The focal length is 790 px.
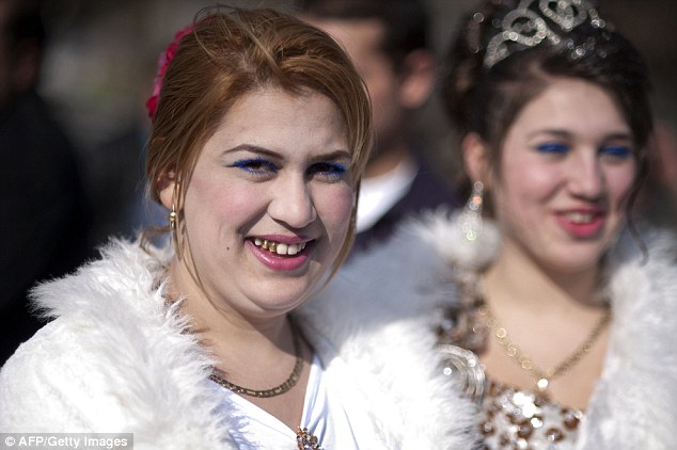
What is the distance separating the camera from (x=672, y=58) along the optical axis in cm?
751

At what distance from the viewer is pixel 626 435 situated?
226 cm

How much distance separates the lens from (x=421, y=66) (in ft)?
13.7

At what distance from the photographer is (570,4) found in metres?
2.76

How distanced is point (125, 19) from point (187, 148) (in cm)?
683

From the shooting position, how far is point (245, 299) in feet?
6.15

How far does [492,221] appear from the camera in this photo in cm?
294

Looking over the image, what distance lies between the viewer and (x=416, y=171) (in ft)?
13.1

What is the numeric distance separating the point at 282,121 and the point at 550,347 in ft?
4.50

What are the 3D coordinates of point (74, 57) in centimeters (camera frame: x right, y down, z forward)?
(-252, -161, 757)

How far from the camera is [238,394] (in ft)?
6.22

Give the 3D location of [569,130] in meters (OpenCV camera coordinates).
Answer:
(0.73, -0.30, 2.49)

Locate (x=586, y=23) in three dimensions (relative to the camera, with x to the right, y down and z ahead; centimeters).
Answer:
(84, -68, 268)

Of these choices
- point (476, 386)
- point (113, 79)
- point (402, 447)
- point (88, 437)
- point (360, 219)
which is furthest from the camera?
point (113, 79)

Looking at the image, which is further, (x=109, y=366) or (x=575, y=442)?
(x=575, y=442)

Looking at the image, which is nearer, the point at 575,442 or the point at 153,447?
the point at 153,447

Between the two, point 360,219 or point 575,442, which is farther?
point 360,219

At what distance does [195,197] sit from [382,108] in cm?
219

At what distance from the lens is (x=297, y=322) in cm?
230

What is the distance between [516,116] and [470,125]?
0.29 m

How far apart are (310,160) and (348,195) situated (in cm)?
16

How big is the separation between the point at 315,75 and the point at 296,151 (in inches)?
7.4

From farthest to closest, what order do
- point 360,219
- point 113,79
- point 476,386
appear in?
1. point 113,79
2. point 360,219
3. point 476,386
